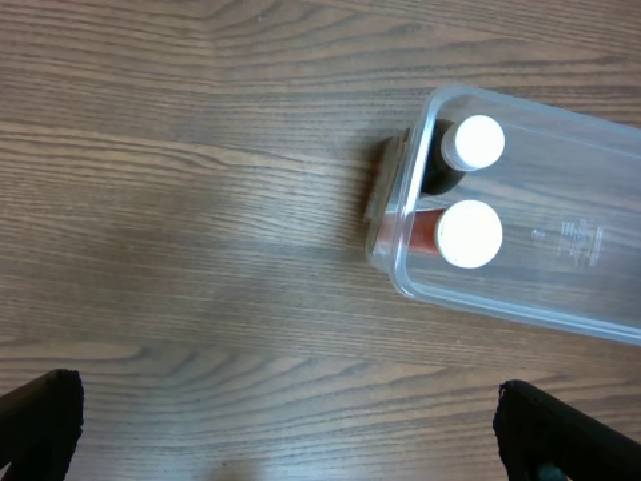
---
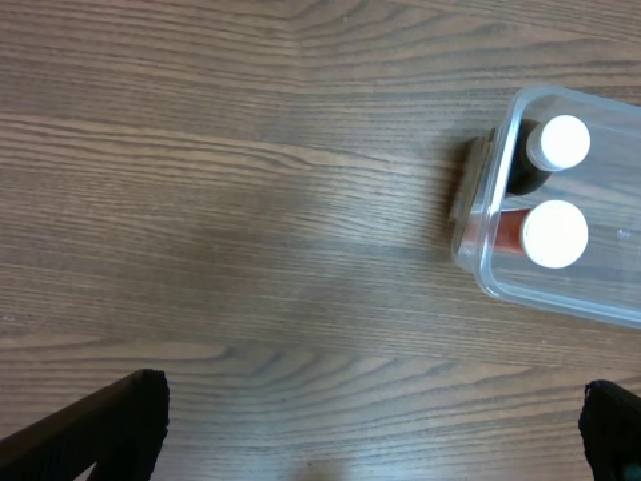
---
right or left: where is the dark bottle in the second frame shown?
Right.
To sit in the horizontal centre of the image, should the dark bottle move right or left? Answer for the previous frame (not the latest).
Left.
